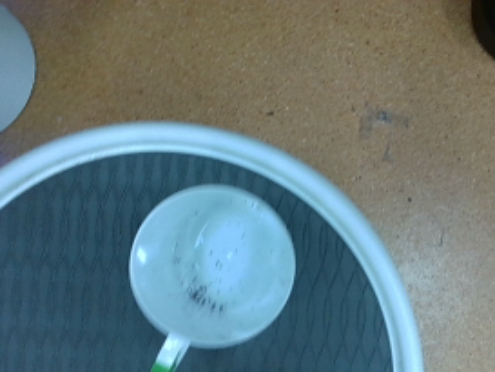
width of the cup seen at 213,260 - 7.2 cm.
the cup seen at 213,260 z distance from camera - 31.2 cm.
